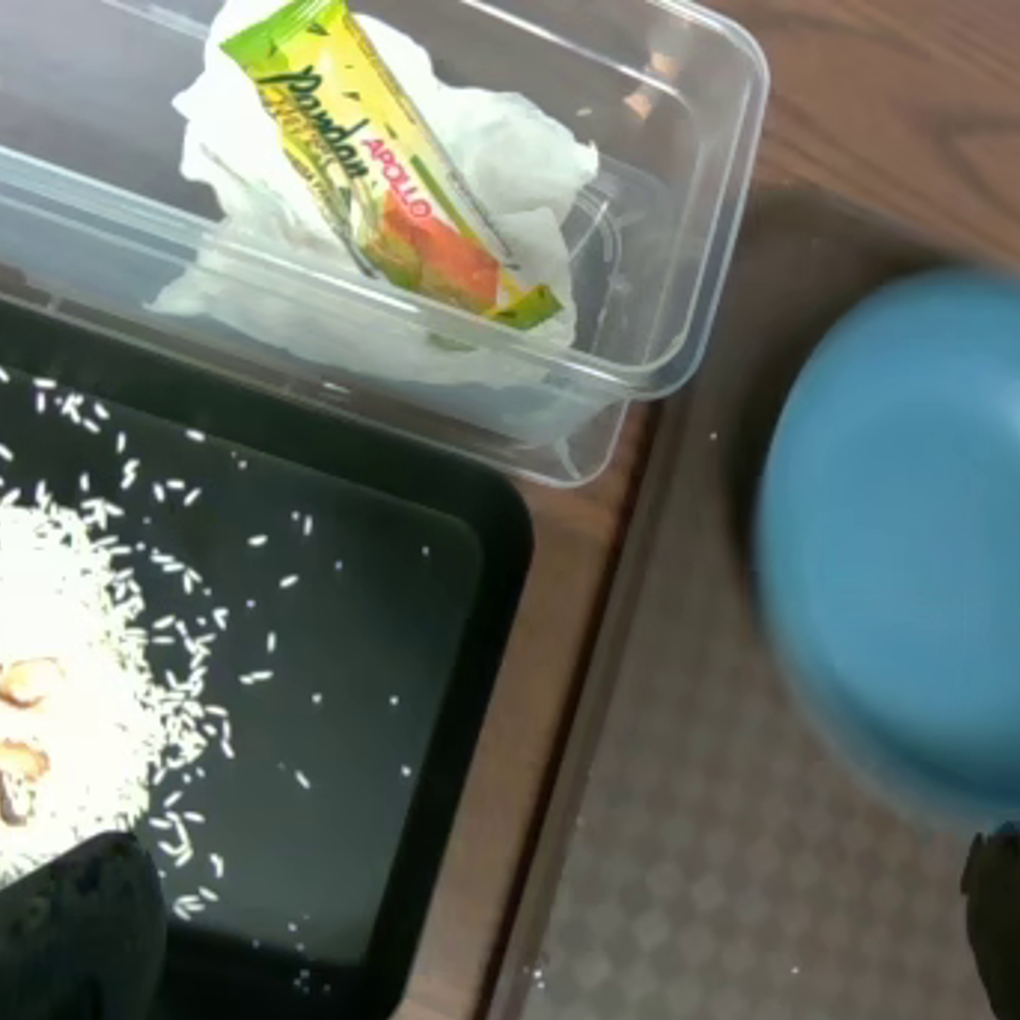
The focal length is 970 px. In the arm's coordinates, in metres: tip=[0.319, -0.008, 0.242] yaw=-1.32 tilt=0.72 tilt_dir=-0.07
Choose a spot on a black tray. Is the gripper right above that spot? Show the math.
Black tray: pixel (289, 962)
Where the gripper would land: (358, 788)
Offset right in the image ≈ -0.019 m
Offset up in the image ≈ -0.055 m
Image right, in the arm's axes = (cos(yaw), sin(yaw)) = (cos(-1.32), sin(-1.32)) = (0.248, -0.969)
Image up, in the arm's axes = (-sin(yaw), cos(yaw)) = (0.969, 0.248)
Move = offset right × image right + offset up × image up = -0.019 × (0.248, -0.969) + (-0.055) × (0.969, 0.248) = (-0.058, 0.005) m
Goal = tip + move = (0.319, -0.008) + (-0.058, 0.005) = (0.261, -0.003) m
Length of the move = √((-0.058)² + 0.005²) = 0.058 m
Lined up (within 0.02 m)? 0.058 ≥ 0.02, so no
